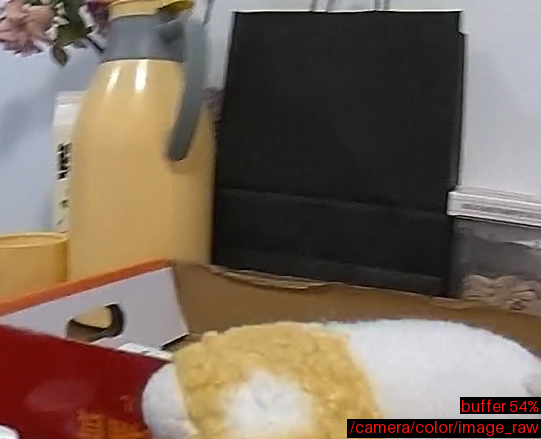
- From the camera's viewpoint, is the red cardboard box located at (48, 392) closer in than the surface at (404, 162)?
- yep
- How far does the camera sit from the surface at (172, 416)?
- 12.7 cm
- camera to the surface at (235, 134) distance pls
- 66.8 cm
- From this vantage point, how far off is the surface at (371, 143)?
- 61.0 cm
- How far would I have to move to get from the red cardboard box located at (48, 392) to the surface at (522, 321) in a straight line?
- 32.1 cm
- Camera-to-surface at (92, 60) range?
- 85.5 cm
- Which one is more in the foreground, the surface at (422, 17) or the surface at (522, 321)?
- the surface at (522, 321)
